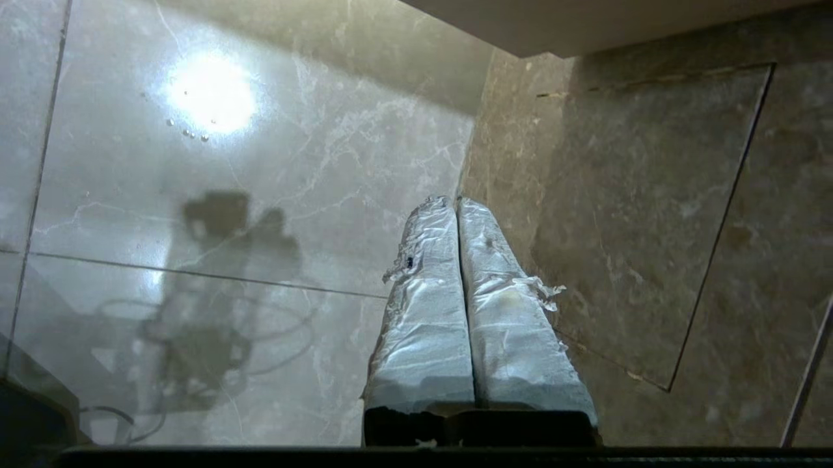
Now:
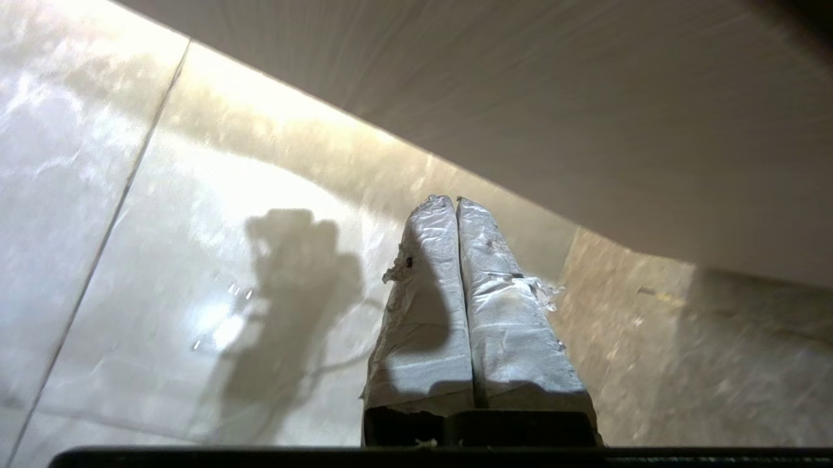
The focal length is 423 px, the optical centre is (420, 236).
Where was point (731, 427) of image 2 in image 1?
[597, 166]
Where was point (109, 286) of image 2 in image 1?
[70, 138]
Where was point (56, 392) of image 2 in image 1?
[44, 236]
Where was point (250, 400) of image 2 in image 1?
[223, 233]
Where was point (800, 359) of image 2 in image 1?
[636, 99]
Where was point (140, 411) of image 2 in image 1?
[126, 250]
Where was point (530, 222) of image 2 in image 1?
[447, 62]
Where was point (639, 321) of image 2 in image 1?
[537, 120]
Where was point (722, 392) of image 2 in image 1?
[591, 145]
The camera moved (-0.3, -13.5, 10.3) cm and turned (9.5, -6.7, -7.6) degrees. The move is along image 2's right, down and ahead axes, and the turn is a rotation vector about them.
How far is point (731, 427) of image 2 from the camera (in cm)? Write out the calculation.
Same point in image 1: (597, 166)
Lens distortion: small
With the camera's turn undone = (597, 166) rotated by (-9.5, 6.7, 7.6) degrees = (660, 263)
Disparity in y = 263 - 427 = -164 px
Pixels from centre = 263 - 236 = 27 px
Depth = (focal length × move down - pixels from centre × move ahead) / disparity = (423 × (-13.5) - 27 × 10.3) / (-164) = (-5710.5 - 278.1) / (-164) = -5988.6 / (-164) = 36.5 cm
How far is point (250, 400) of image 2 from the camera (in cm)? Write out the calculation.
Same point in image 1: (223, 233)
Lens distortion: small
With the camera's turn undone = (223, 233) rotated by (-9.5, 6.7, 7.6) degrees = (277, 280)
Disparity in y = 280 - 400 = -120 px
Pixels from centre = 280 - 236 = 44 px
Depth = (focal length × move down - pixels from centre × move ahead) / disparity = (423 × (-13.5) - 44 × 10.3) / (-120) = (-5710.5 - 453.2) / (-120) = -6163.7 / (-120) = 51.4 cm
